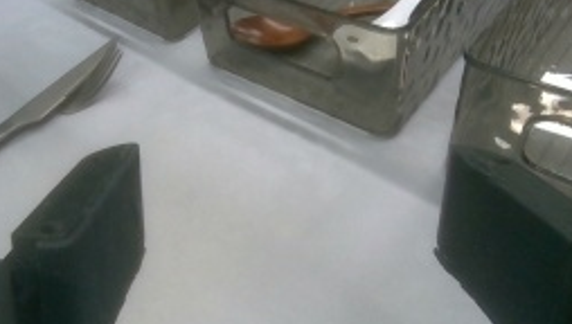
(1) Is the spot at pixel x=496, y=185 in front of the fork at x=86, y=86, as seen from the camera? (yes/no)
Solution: Yes
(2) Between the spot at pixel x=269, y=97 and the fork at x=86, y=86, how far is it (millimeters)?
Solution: 138
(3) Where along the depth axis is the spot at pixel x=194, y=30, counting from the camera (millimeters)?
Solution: 386
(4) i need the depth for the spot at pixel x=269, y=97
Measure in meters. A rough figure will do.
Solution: 0.32
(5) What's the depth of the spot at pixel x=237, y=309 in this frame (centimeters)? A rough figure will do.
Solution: 23
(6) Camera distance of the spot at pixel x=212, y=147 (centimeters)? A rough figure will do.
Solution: 30
